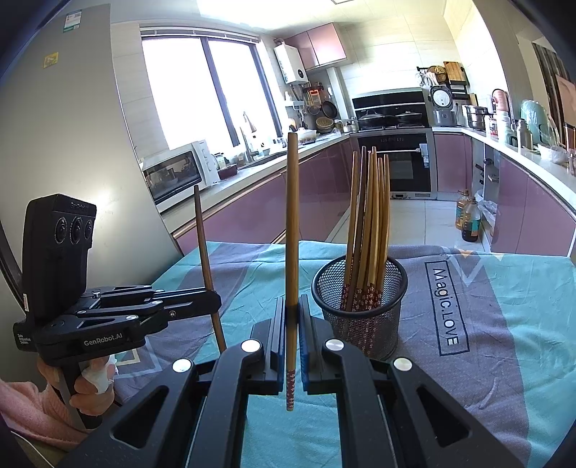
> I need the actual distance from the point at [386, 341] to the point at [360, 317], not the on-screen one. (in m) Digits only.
0.061
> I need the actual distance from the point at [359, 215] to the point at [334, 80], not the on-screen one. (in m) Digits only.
2.792
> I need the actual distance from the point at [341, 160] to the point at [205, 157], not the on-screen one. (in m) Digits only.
1.383
